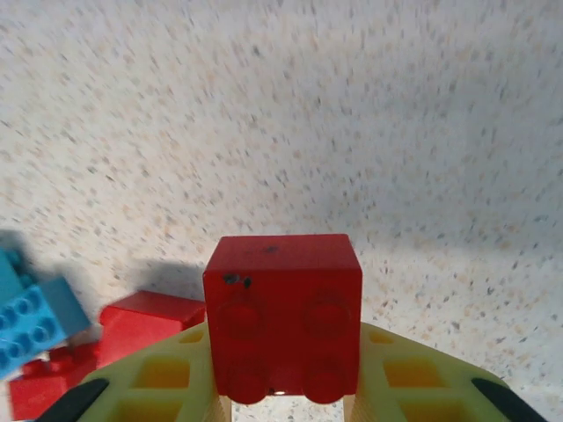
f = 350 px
The distance from the camera to the point at (x=134, y=267) comes out to 19 cm.
Between the point at (x=324, y=350) and the point at (x=509, y=318), the one more in the foreground is the point at (x=324, y=350).
In the depth comparison of the point at (x=212, y=267) and the point at (x=92, y=266), the closer one is the point at (x=212, y=267).
From the viewpoint of this photo, the point at (x=240, y=114) is 18 cm away.
